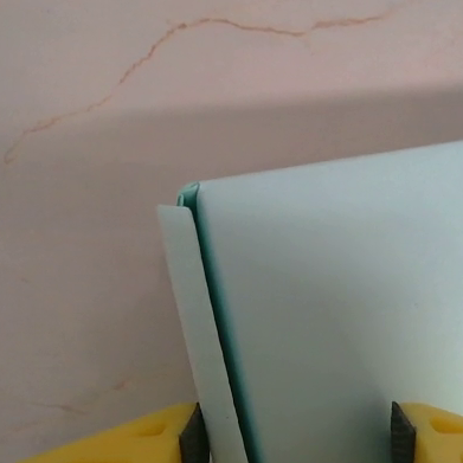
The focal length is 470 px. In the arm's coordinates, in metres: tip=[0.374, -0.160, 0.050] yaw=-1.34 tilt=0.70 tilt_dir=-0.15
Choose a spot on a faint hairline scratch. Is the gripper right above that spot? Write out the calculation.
Faint hairline scratch: at (330, 24)
Where the gripper would land: (298, 428)
Error right in the picture ≈ 0.023 m
Error up in the picture ≈ 0.121 m
Picture right, in the arm's axes = (cos(yaw), sin(yaw)) = (cos(-1.34), sin(-1.34)) = (0.229, -0.973)
Picture up, in the arm's axes = (-sin(yaw), cos(yaw)) = (0.973, 0.229)
Move = error right × picture right + error up × picture up = 0.023 × (0.229, -0.973) + 0.121 × (0.973, 0.229) = (0.123, 0.005) m
New position = tip + move = (0.374, -0.160) + (0.123, 0.005) = (0.497, -0.155) m
Length of the move = √(0.123² + 0.005²) = 0.123 m
Lined up (within 0.02 m)? 0.123 ≥ 0.02, so no
